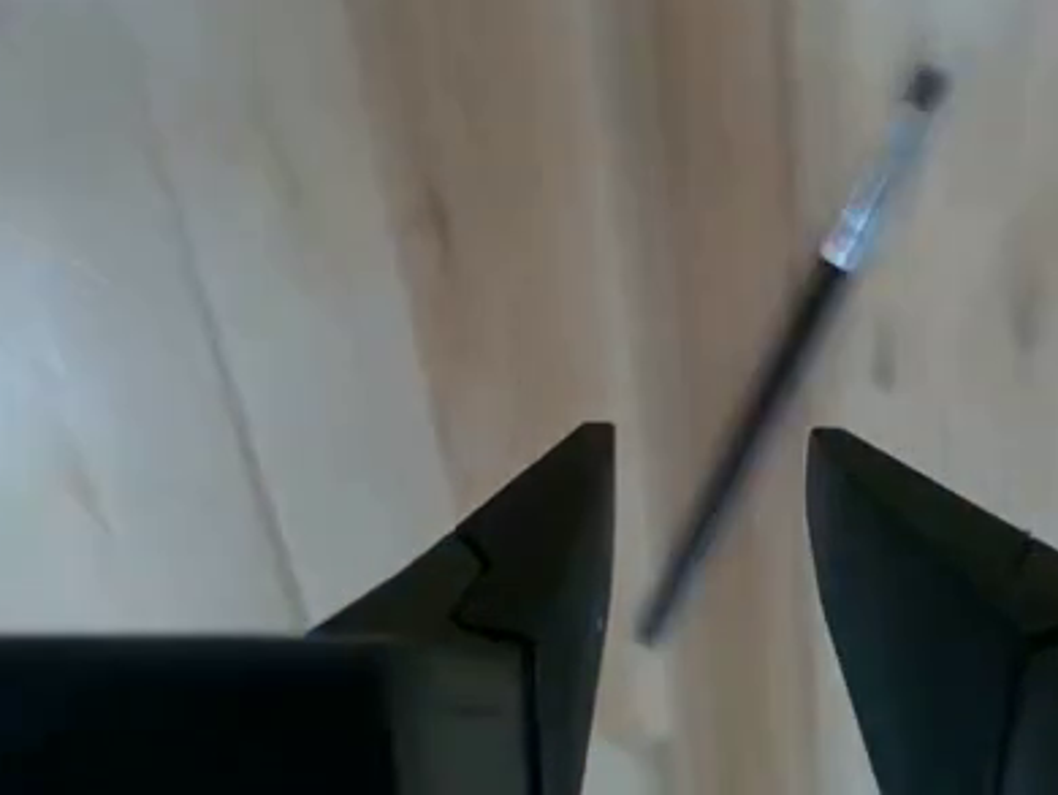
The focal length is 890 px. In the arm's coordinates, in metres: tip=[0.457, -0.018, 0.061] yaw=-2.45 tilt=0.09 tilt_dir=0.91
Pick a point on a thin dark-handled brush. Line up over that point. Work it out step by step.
Thin dark-handled brush: at (807, 307)
Where the gripper would land: (716, 288)
Error right in the picture ≈ 0.017 m
Error up in the picture ≈ -0.003 m
Picture right, in the arm's axes = (cos(yaw), sin(yaw)) = (cos(-2.45), sin(-2.45)) = (-0.770, -0.638)
Picture up, in the arm's axes = (-sin(yaw), cos(yaw)) = (0.638, -0.770)
Move = error right · picture right + error up · picture up = 0.017 · (-0.770, -0.638) + (-0.003) · (0.638, -0.770) = (-0.015, -0.009) m
New position = tip + move = (0.457, -0.018) + (-0.015, -0.009) = (0.442, -0.027) m
Length of the move = √((-0.015)² + (-0.009)²) = 0.017 m
Lined up to begin with (within 0.02 m)? 0.017 < 0.02, so yes
